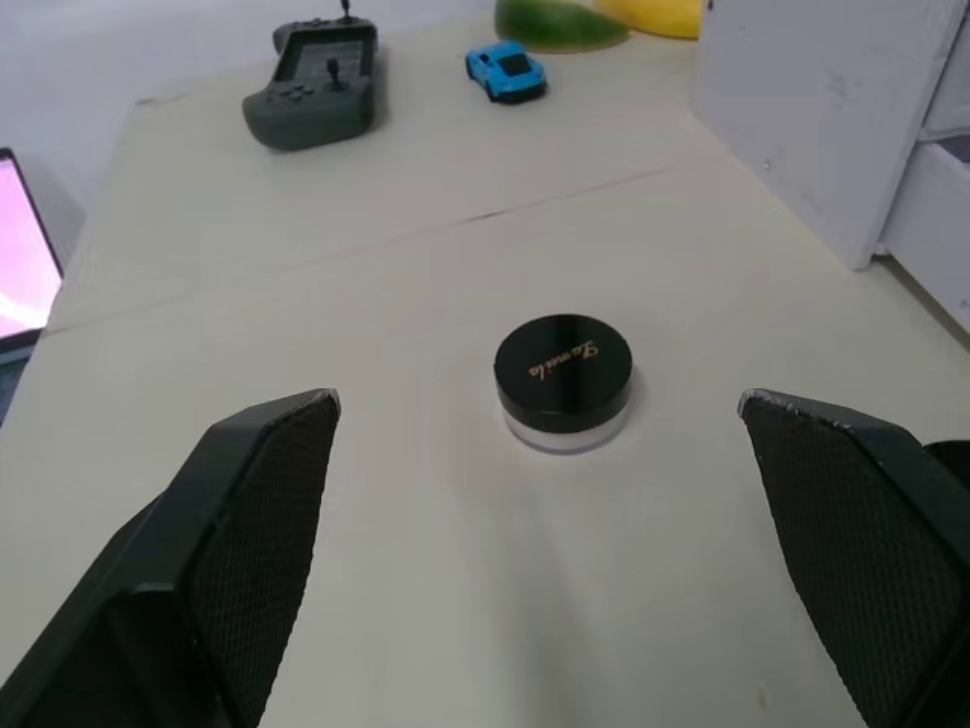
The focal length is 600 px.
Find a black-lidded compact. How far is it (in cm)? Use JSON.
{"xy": [564, 364], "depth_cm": 22.5}
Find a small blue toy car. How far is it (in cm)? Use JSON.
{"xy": [510, 76], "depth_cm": 44.5}
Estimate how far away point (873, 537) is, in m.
0.068
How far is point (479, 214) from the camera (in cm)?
35.6
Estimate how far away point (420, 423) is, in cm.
24.5
